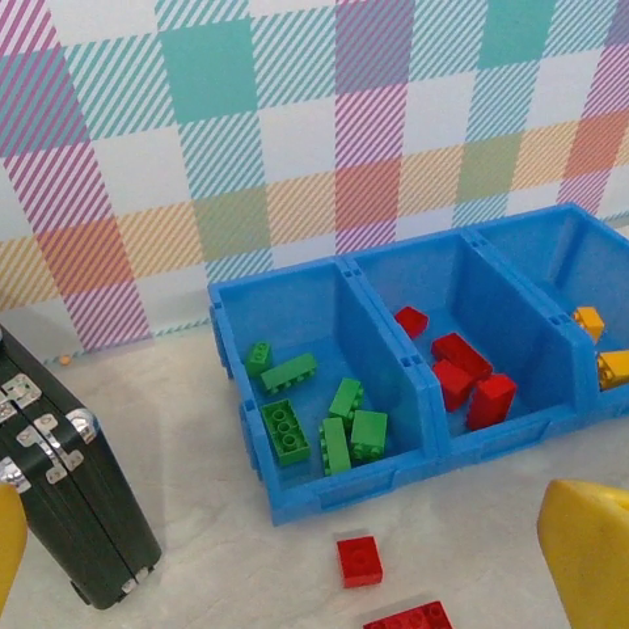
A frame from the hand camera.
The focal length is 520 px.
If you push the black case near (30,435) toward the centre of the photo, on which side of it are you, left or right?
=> left
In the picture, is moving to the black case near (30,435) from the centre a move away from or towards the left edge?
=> towards
